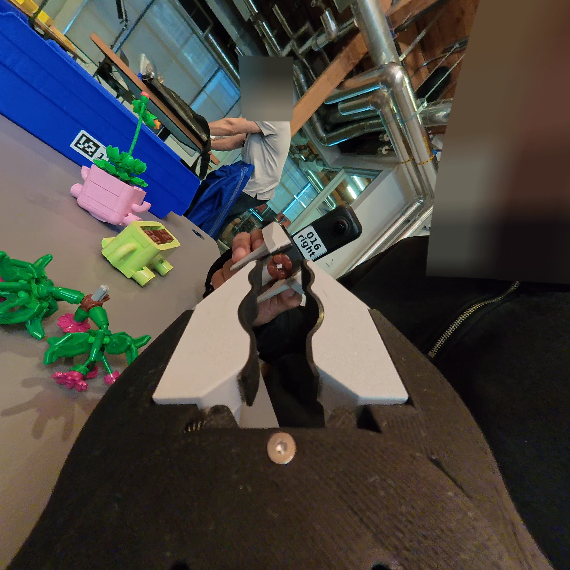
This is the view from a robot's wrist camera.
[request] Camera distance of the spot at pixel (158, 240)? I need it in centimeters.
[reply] 23.6 centimeters
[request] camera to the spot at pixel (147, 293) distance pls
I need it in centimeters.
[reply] 23.1 centimeters
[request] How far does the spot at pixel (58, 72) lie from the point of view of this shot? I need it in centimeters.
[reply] 28.7 centimeters
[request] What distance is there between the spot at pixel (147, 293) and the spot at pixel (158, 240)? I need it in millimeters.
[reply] 53 millimeters
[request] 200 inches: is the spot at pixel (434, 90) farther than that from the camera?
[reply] no
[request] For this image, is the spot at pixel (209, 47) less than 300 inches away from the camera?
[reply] yes
